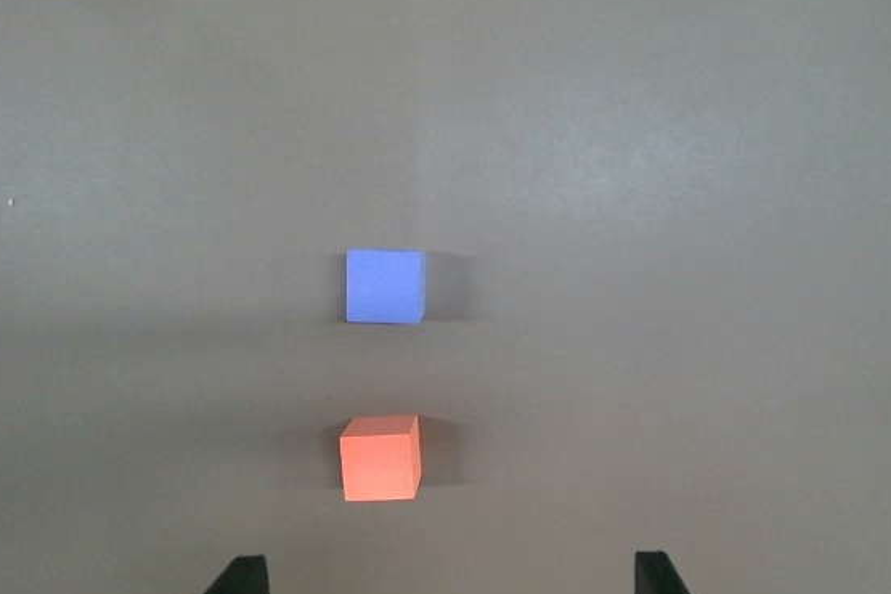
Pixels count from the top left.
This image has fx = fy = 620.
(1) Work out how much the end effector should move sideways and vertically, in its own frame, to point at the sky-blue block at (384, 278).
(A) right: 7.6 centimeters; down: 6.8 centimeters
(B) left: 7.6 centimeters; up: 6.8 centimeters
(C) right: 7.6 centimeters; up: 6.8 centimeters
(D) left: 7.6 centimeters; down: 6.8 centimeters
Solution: B
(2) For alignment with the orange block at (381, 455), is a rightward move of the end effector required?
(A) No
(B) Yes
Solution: A
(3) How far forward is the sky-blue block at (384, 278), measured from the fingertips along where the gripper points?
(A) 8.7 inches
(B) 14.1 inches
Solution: B
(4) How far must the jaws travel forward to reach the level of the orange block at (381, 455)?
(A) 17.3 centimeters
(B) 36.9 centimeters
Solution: B
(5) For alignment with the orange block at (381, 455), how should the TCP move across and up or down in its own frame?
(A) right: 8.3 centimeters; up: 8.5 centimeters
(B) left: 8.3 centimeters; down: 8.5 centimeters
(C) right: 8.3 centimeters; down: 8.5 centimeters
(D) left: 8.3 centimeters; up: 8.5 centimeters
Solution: B
